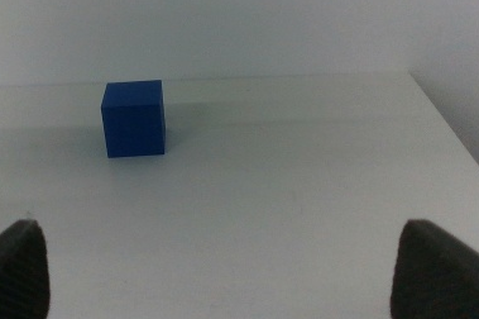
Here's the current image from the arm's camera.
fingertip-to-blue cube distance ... 14.8 inches.
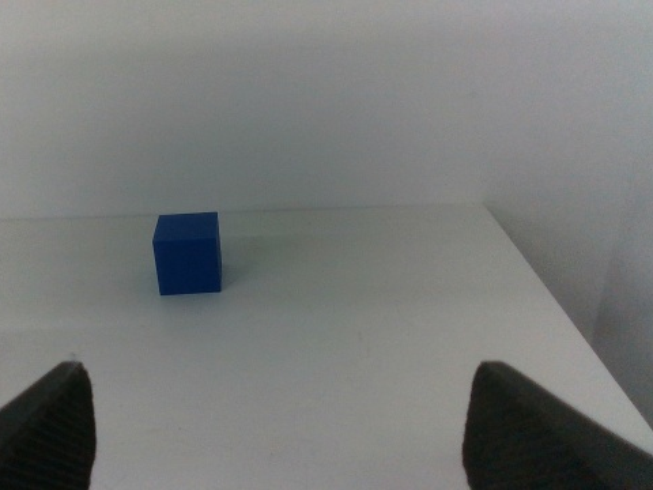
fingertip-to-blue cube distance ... 14.8 inches.
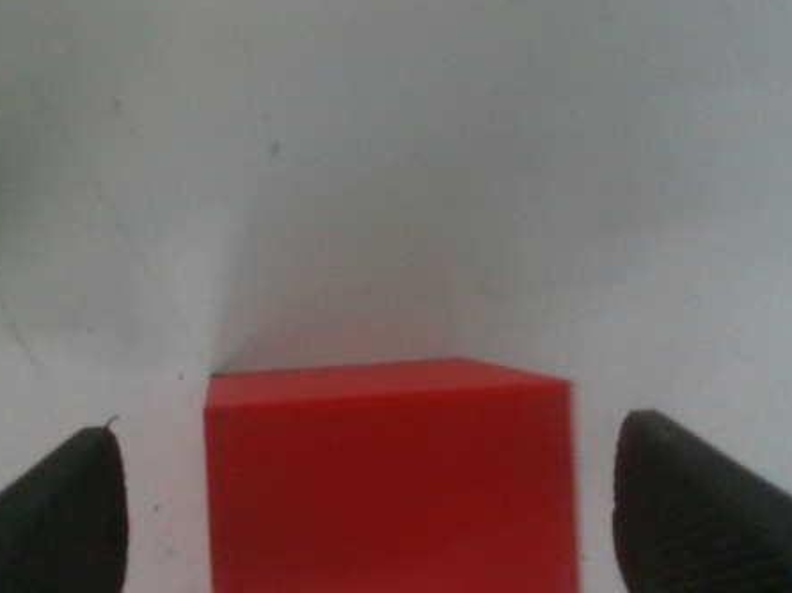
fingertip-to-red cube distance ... 0.5 inches.
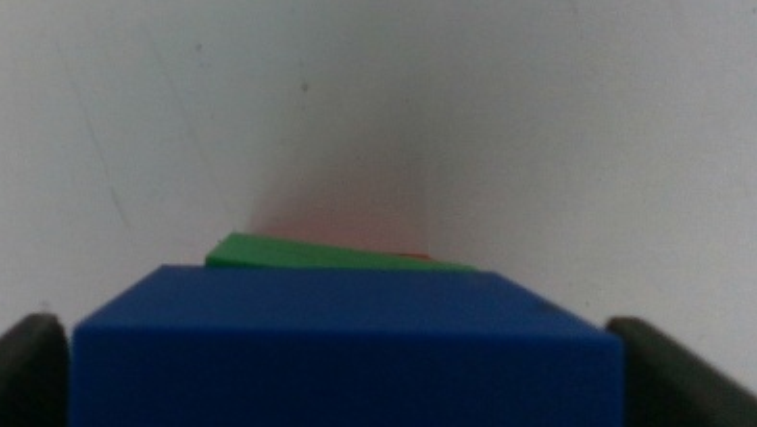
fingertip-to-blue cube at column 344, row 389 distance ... 0.7 inches.
